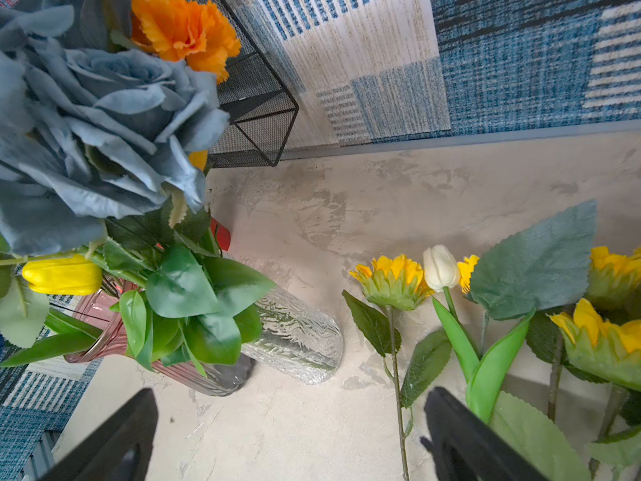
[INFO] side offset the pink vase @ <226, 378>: Left 9.2 centimetres.
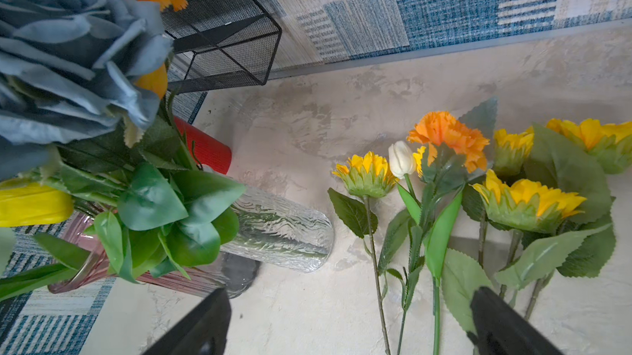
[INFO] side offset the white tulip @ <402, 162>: Right 6.2 centimetres.
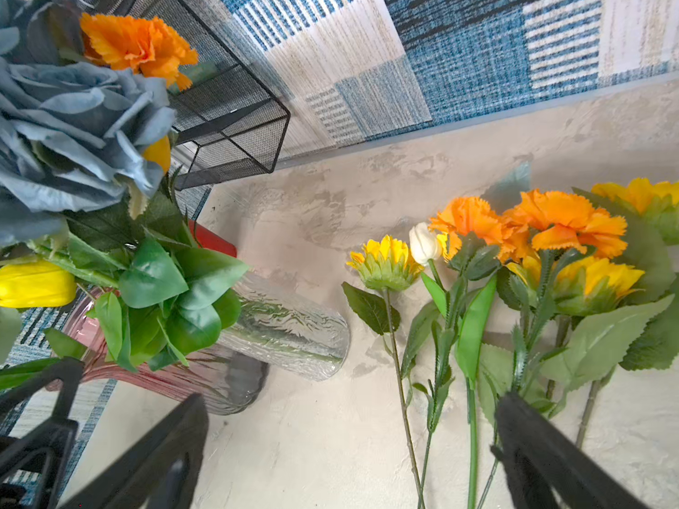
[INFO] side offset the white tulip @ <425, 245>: Right 7.8 centimetres.
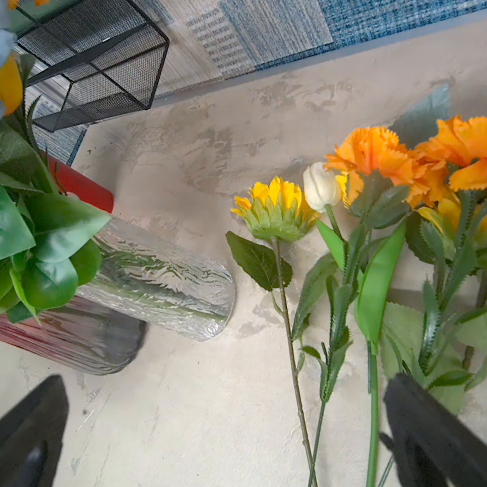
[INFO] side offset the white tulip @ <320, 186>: Right 8.5 centimetres.
